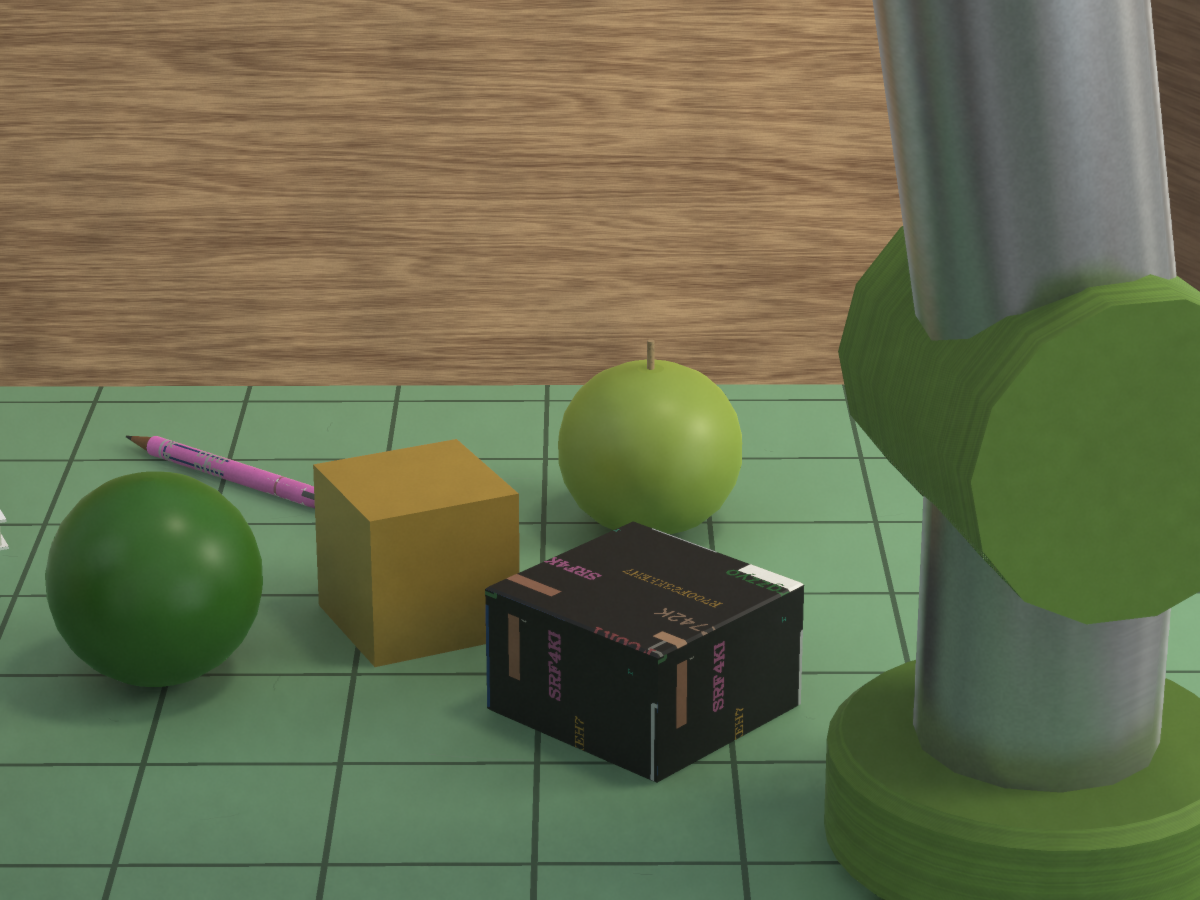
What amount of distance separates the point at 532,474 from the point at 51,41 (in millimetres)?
459

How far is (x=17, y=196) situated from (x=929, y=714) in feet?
2.511

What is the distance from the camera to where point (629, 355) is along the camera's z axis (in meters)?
1.476

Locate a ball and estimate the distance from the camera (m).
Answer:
(154, 579), 0.883 m

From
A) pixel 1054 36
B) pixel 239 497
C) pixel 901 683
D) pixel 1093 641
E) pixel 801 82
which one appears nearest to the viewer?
pixel 1054 36

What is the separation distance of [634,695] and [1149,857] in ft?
0.533

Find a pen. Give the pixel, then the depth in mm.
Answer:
[227,469], 1068 mm

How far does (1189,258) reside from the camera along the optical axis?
242.9 cm

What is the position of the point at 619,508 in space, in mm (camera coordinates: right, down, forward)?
(7, 20, 1002)

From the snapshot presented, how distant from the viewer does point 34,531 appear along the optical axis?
103.1 cm

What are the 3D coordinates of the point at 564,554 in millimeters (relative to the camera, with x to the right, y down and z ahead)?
(-11, 32, 912)

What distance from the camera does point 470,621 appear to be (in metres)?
0.943

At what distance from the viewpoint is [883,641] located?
37.43 inches

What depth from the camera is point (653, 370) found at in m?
1.011

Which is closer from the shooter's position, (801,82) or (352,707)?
(352,707)

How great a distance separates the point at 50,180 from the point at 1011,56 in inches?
32.27

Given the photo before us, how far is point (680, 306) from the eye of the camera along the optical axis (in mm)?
1466

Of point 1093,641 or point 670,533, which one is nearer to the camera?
point 1093,641

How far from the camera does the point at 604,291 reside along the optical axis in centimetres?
146.3
